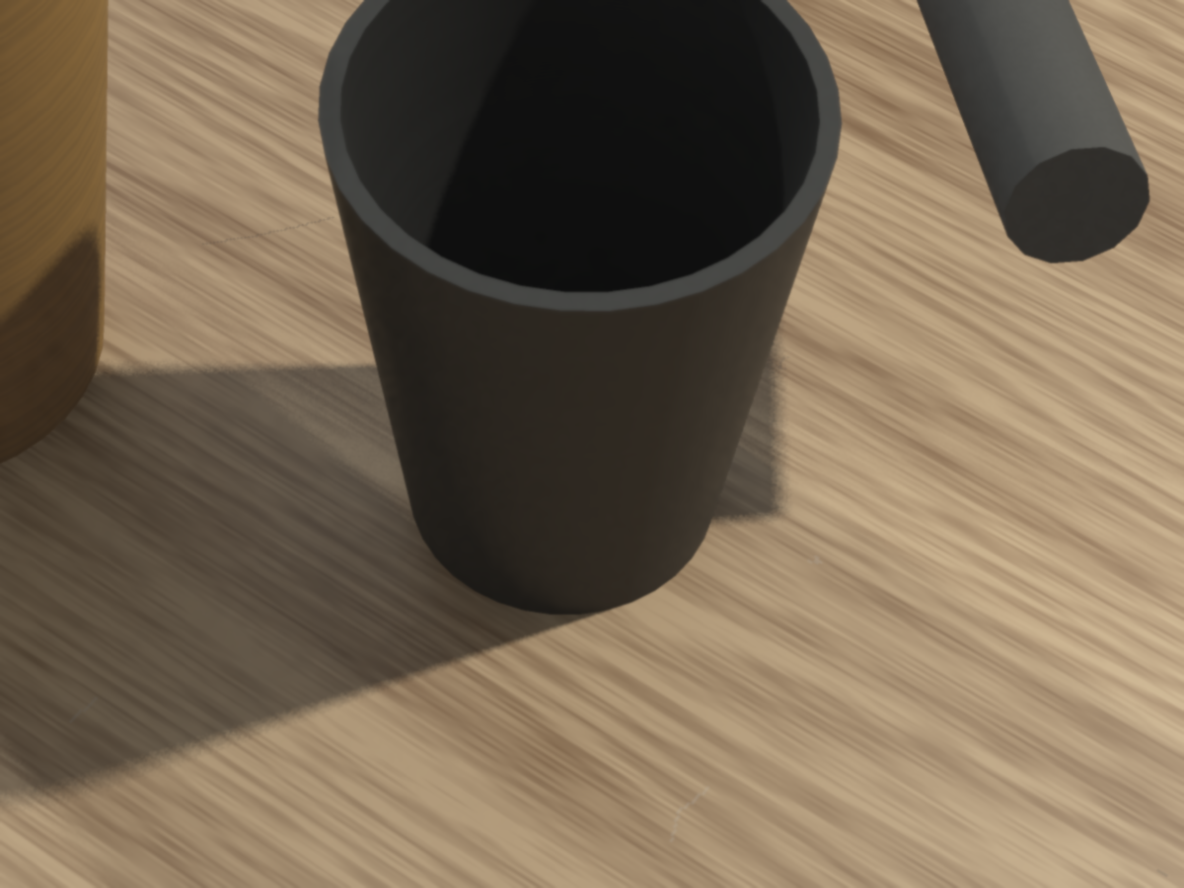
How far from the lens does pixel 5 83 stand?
1.247ft

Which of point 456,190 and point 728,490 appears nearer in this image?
point 456,190

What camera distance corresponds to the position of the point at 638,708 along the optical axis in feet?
1.427

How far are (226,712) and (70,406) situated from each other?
6.3 cm

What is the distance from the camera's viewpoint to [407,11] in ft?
1.309

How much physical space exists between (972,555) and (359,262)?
0.401 feet

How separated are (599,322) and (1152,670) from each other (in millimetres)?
126

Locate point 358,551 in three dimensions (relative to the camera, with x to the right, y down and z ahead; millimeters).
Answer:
(-37, 17, 450)

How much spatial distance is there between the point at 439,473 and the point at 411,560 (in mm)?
35

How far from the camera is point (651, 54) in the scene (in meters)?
0.417

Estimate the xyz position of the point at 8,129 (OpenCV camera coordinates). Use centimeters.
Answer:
(-8.0, -4.3, 38.9)

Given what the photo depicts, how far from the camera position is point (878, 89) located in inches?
20.15

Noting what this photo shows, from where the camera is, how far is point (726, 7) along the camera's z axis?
0.403m

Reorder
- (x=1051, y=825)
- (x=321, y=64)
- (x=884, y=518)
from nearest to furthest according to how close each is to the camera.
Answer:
(x=1051, y=825)
(x=884, y=518)
(x=321, y=64)

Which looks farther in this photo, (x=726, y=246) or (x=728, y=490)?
(x=728, y=490)

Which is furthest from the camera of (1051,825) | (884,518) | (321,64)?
(321,64)

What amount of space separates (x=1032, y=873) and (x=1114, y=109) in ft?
0.375

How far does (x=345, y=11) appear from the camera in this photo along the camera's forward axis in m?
0.518

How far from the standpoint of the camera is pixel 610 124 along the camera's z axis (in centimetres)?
42.9

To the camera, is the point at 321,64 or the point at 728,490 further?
the point at 321,64

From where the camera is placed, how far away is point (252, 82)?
1.664 ft

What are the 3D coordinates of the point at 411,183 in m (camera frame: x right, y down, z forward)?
(-0.027, -0.039, 0.421)

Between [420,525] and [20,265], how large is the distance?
0.249ft
